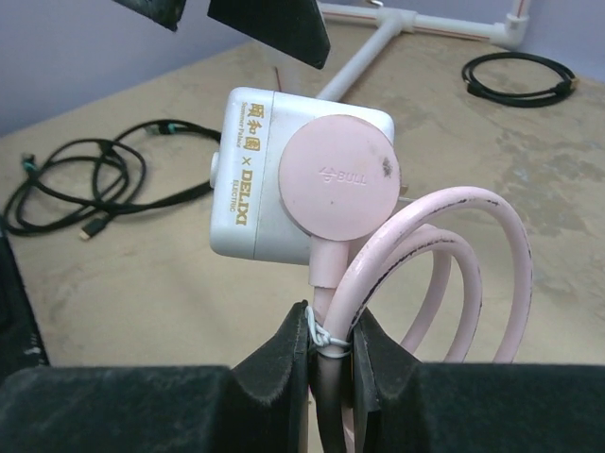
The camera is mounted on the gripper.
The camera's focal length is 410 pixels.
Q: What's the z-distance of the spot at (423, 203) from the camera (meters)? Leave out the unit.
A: 0.12
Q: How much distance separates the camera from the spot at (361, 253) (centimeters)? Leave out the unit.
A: 11
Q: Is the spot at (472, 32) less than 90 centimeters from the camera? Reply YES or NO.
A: YES
